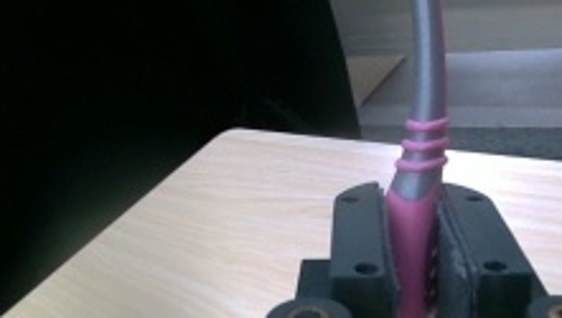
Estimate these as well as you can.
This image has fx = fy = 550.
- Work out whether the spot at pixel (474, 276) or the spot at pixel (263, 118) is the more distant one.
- the spot at pixel (263, 118)
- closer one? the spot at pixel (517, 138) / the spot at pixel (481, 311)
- the spot at pixel (481, 311)
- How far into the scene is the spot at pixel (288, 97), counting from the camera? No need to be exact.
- 156 centimetres
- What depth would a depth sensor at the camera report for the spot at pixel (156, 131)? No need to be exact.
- 140 centimetres
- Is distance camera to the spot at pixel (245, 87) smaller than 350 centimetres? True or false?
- true
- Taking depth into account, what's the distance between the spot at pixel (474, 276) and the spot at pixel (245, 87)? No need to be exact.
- 144 centimetres
